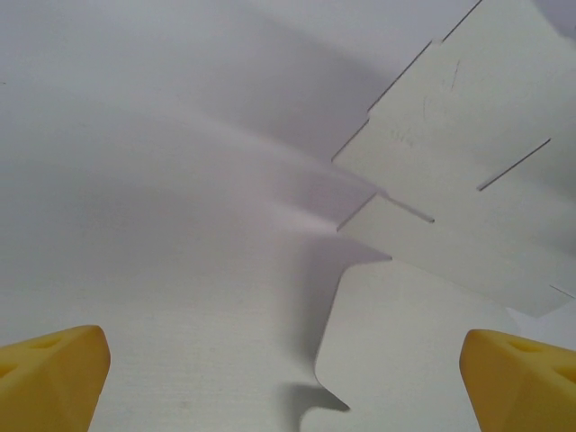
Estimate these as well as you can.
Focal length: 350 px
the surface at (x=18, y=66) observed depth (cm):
20
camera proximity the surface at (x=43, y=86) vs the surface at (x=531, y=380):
surface at (x=531, y=380)
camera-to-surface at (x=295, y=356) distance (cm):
23
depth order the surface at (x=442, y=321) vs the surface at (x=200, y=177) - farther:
surface at (x=442, y=321)
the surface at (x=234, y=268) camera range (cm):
23
